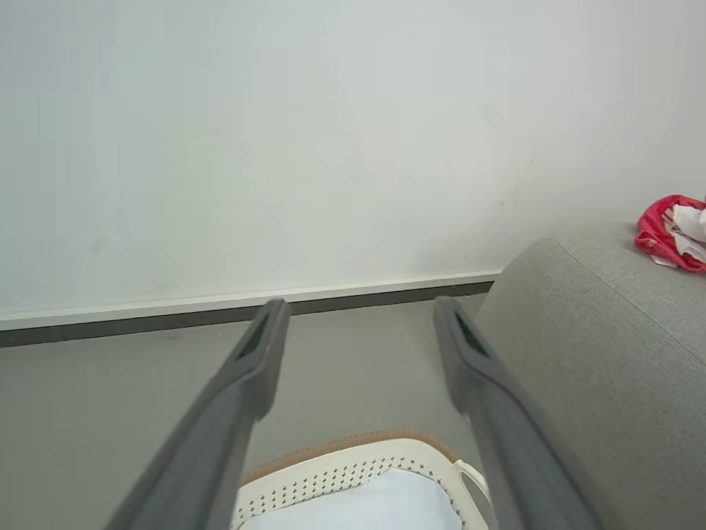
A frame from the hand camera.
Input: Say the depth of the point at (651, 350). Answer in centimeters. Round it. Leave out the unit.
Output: 39
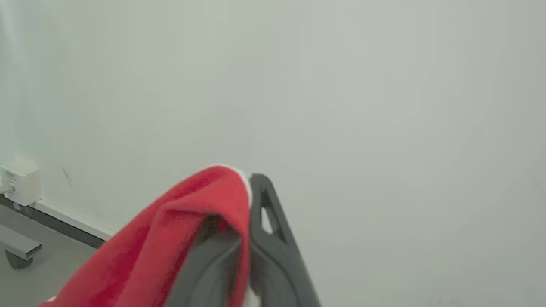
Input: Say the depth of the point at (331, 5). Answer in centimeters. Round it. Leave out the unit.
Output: 54
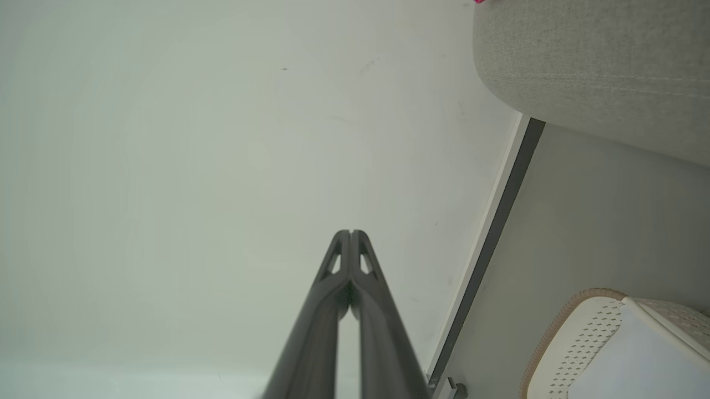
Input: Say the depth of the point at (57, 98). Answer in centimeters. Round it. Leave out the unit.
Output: 52
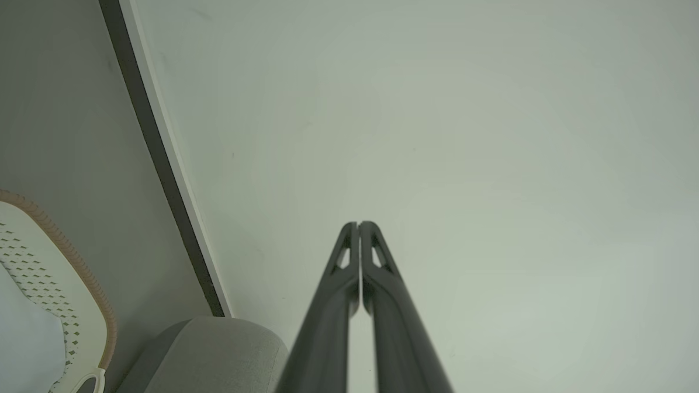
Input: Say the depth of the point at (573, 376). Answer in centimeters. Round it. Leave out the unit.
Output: 105
